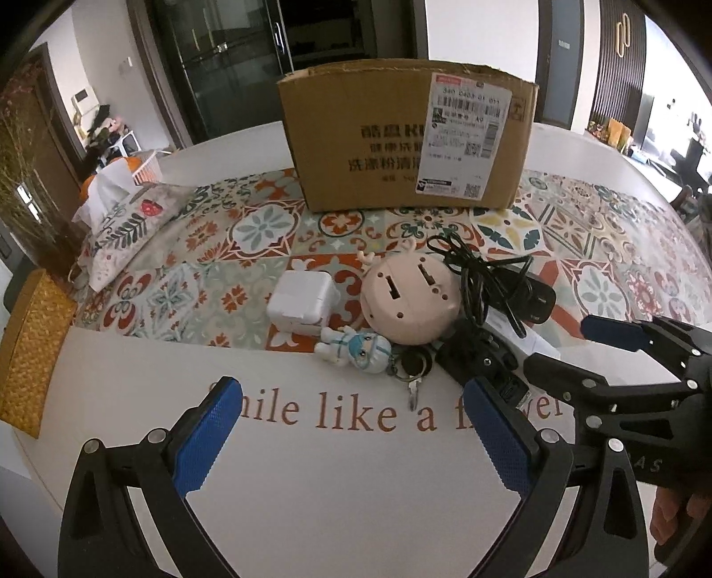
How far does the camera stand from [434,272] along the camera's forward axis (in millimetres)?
186

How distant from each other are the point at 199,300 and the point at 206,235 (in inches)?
4.23

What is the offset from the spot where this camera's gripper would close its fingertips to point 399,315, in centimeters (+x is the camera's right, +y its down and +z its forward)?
(3.1, -2.7, 4.6)

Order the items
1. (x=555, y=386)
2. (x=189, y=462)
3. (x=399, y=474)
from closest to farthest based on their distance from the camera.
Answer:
(x=189, y=462)
(x=555, y=386)
(x=399, y=474)

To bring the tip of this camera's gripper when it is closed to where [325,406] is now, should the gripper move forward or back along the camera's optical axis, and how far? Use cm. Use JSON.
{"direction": "forward", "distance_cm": 4.7}

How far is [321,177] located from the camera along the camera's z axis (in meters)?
0.251

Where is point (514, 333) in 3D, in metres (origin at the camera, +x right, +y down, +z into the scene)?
(0.101, 0.019, 0.149)

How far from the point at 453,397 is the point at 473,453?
43 millimetres

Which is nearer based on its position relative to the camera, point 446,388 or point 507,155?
point 446,388

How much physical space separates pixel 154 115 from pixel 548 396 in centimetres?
211.9

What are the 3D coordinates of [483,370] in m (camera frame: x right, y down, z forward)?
(0.082, 0.043, 0.154)

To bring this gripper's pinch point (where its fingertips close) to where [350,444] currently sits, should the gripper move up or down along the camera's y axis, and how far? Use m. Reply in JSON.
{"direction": "down", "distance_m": 0.058}

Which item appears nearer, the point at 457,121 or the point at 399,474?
the point at 399,474

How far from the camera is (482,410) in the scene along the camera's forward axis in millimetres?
93

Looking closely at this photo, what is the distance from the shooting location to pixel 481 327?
0.502 ft

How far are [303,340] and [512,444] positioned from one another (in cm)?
16.8

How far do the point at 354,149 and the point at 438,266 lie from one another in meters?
0.134

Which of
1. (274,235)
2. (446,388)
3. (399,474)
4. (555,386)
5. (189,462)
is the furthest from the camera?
(274,235)

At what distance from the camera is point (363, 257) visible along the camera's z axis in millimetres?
245

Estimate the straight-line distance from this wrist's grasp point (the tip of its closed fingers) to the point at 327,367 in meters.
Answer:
0.067

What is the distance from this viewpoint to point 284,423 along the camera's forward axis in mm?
174

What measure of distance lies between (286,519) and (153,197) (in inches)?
17.15

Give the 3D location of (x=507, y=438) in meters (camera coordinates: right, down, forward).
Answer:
(0.050, 0.044, 0.070)

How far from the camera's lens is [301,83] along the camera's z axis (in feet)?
0.556

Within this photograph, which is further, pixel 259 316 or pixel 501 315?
pixel 259 316

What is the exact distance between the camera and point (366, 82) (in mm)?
168

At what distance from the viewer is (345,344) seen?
0.590 feet
